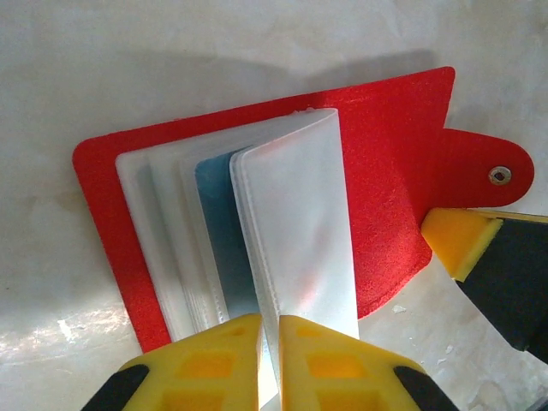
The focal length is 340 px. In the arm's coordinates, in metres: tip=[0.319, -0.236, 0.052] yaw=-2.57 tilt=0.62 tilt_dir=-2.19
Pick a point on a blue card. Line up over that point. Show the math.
Blue card: at (218, 223)
Going straight down, the gripper lands at: (250, 312)
Offset right in the image ≈ -0.008 m
Offset up in the image ≈ 0.029 m
Image right, in the arm's axes = (cos(yaw), sin(yaw)) = (cos(-2.57), sin(-2.57)) = (-0.841, -0.541)
Image up, in the arm's axes = (-sin(yaw), cos(yaw)) = (0.541, -0.841)
Move = offset right × image right + offset up × image up = -0.008 × (-0.841, -0.541) + 0.029 × (0.541, -0.841) = (0.022, -0.020) m
Target = tip + move = (0.319, -0.236) + (0.022, -0.020) = (0.341, -0.256) m
Distance to move = √(0.022² + (-0.020)²) = 0.030 m
Already lined up (within 0.02 m)? 0.030 ≥ 0.02, so no
